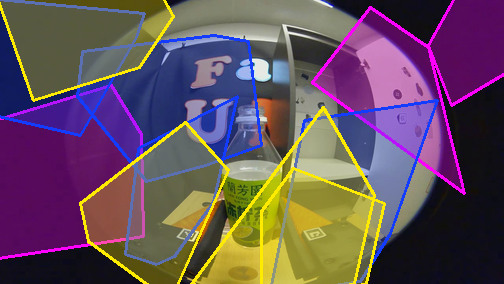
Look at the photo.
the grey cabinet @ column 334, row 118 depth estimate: 22.3 inches.
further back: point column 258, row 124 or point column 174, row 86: Point column 174, row 86.
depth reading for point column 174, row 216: 17.2 inches.
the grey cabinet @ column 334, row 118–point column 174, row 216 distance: 39.9 inches.
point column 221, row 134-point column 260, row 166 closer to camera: Point column 260, row 166.
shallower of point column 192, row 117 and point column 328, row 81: Point column 328, row 81.
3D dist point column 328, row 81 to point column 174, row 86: 41.5 inches.
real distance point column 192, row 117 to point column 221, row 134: 9.5 inches.
